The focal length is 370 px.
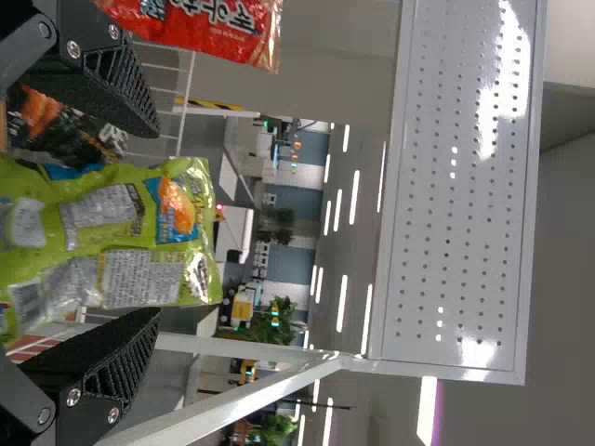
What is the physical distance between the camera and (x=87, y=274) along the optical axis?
0.302 m

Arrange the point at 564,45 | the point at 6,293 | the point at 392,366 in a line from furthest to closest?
the point at 564,45 → the point at 392,366 → the point at 6,293

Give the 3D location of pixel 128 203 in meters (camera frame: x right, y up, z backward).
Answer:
(-0.155, 0.015, -0.328)

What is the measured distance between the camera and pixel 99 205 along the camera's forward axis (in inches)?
12.23

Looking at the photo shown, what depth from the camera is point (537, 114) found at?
1.498 feet

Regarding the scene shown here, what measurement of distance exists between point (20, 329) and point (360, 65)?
5.162 ft

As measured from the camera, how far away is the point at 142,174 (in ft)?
1.170

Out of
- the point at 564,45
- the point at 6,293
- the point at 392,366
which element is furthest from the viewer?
the point at 564,45

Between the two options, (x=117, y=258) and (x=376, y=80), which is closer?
(x=117, y=258)

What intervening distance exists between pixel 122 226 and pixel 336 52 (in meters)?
1.425

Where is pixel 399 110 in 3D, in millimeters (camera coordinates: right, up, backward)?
(117, 133, -438)

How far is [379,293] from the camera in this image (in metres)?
0.415

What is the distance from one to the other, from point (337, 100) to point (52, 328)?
1.752m

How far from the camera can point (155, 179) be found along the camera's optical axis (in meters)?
0.359

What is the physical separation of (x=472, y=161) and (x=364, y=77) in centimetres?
135.5

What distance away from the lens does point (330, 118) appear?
2124 mm

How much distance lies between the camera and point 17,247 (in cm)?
26.8

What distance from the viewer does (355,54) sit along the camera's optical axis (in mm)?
1513

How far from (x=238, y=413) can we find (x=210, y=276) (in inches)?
7.09

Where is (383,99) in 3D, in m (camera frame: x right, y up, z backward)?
(0.408, 0.605, -1.822)

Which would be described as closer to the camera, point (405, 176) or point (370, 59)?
point (405, 176)

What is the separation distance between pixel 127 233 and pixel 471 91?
422 mm

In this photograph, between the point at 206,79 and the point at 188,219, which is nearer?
the point at 188,219
